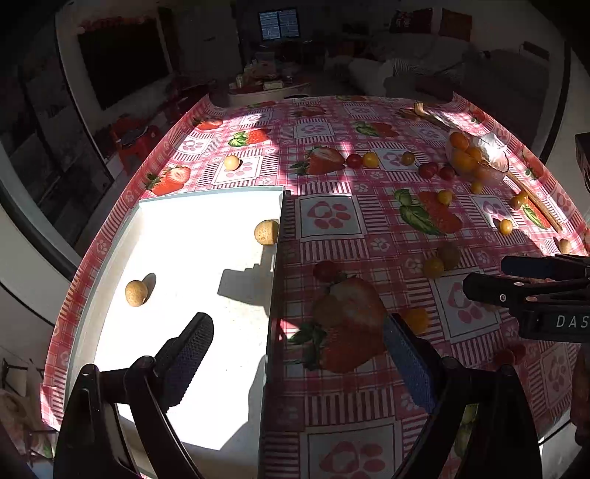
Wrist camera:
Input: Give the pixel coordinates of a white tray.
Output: [207, 221]
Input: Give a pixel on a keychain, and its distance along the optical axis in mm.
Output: The camera can't see the keychain from here.
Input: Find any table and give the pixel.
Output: [332, 122]
